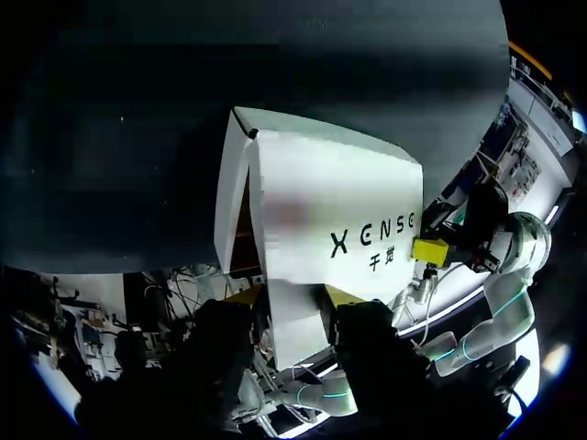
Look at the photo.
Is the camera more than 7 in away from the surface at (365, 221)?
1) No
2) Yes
1
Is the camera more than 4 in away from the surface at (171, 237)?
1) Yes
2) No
1
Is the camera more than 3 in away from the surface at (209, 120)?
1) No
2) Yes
2
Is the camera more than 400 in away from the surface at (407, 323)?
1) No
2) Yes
1
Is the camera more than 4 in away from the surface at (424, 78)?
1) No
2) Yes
2
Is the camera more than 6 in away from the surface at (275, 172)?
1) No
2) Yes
1
